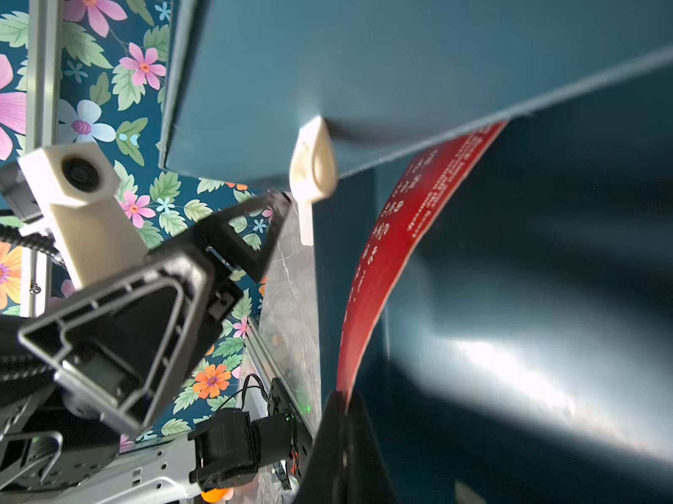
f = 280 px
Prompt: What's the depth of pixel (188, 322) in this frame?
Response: approx. 0.116 metres

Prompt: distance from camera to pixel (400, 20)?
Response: approx. 0.040 metres

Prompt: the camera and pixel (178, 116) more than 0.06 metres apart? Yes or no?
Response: yes

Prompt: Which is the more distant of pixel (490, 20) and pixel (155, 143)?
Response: pixel (155, 143)

